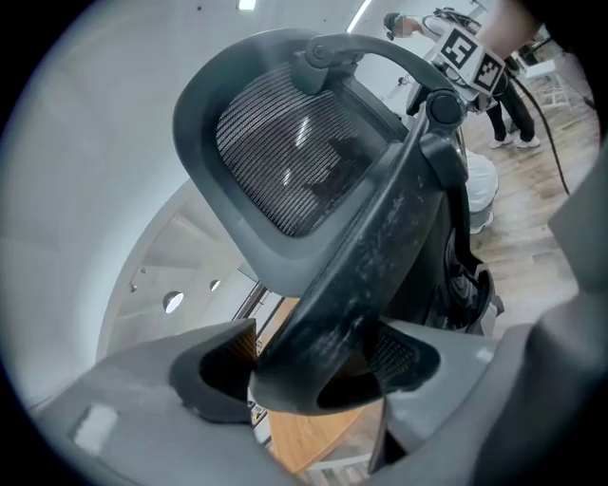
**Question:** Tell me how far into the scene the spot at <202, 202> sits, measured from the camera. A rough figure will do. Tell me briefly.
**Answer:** 365 centimetres.

